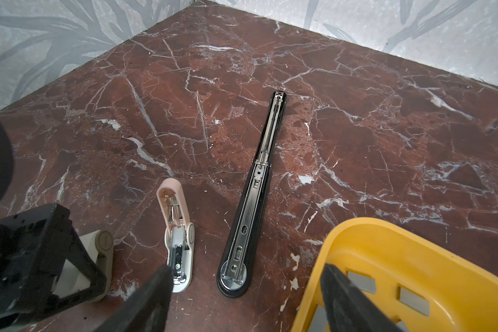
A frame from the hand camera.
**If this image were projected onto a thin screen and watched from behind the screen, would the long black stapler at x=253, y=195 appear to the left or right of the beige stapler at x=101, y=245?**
left

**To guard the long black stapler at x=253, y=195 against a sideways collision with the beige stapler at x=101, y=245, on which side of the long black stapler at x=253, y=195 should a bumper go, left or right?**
left

